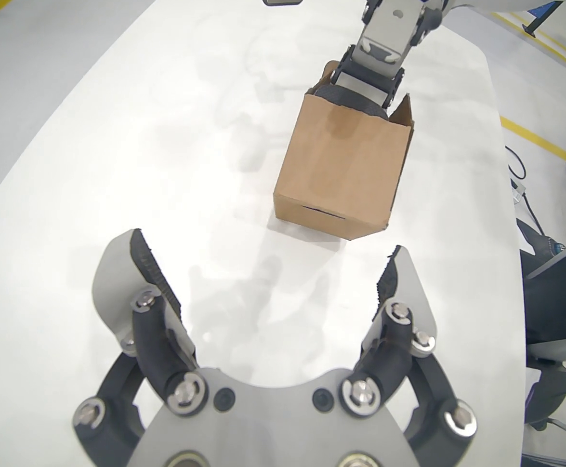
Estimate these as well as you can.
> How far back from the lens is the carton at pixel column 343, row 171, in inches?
6.3 inches.
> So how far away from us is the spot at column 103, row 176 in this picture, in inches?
8.2 inches.
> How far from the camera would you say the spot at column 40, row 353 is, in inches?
6.0 inches.
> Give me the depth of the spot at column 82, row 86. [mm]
234 millimetres.
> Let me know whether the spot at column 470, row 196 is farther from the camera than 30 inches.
No.
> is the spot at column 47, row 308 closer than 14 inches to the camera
Yes.
